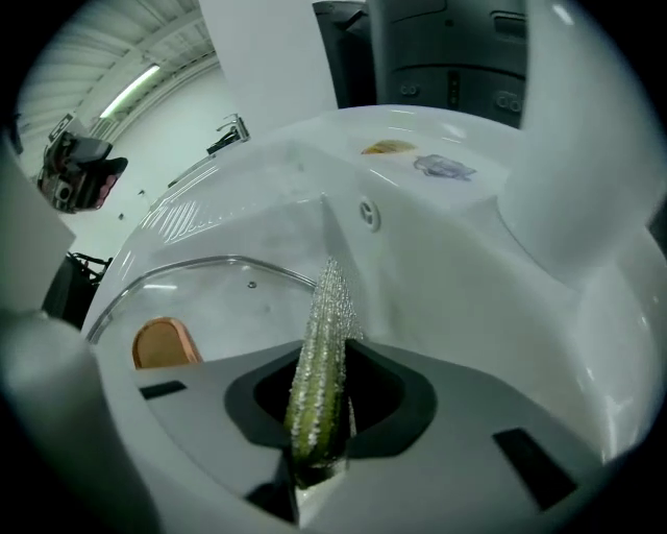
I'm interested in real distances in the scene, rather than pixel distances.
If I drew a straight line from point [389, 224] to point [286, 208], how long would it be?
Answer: Best guess: 14.8 cm.
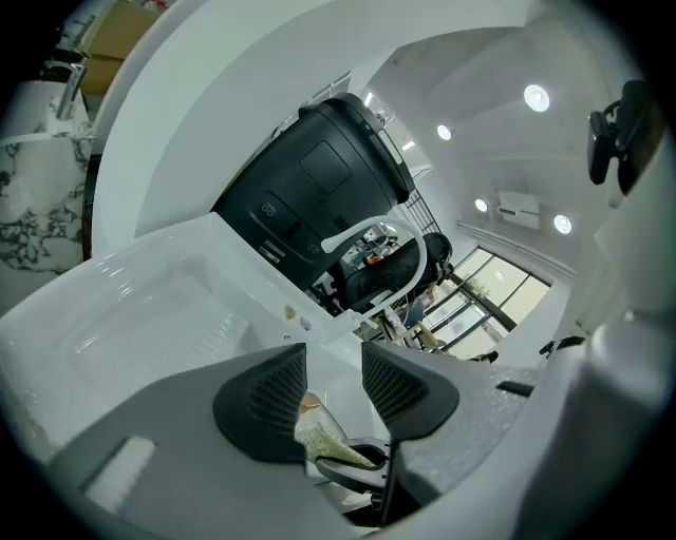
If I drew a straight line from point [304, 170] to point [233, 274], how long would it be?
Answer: Best guess: 41.4 cm.
